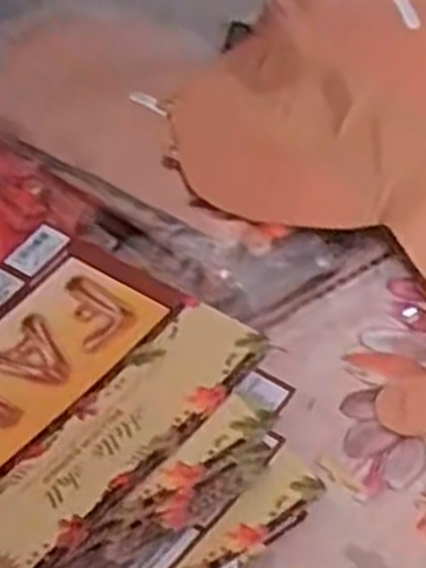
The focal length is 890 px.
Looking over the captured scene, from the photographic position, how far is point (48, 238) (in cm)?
50.6

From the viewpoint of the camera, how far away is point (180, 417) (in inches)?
16.12

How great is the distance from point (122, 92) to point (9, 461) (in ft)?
0.98

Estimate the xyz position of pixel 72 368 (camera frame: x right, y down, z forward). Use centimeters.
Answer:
(-6.9, 4.2, 44.0)

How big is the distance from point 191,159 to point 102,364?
0.17m

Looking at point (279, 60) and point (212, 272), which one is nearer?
point (212, 272)

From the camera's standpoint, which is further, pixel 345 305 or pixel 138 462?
pixel 345 305

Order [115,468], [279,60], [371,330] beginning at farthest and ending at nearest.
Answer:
[279,60], [371,330], [115,468]

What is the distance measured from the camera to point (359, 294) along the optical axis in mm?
539

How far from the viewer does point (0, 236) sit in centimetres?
55.6

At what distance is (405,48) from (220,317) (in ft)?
0.91

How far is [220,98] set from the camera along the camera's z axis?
1.970 feet

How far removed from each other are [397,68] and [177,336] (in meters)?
0.27

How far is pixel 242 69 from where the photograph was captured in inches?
24.34

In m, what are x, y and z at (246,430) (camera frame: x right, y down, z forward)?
(0.015, 0.067, 0.403)

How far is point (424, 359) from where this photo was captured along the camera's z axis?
49.2 centimetres

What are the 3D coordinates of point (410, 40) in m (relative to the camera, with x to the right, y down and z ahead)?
(0.135, -0.163, 0.626)

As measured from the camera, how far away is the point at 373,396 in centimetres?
47.8

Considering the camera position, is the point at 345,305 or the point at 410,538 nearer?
the point at 410,538

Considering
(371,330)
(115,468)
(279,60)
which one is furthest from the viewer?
(279,60)

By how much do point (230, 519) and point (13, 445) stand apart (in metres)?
0.11

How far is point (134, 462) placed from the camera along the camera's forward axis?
15.58 inches

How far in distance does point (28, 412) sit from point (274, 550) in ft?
0.45
